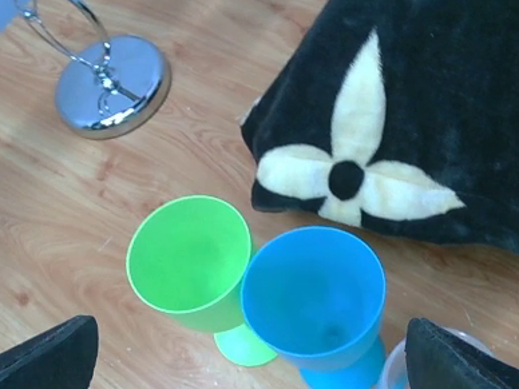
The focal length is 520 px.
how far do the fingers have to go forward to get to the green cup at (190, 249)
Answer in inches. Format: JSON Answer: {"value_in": 7}
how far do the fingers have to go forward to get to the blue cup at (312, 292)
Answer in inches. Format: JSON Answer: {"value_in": 5}
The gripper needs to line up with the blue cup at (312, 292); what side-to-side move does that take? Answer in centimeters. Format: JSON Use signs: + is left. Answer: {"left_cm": -3}
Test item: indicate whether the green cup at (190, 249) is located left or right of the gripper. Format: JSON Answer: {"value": "left"}
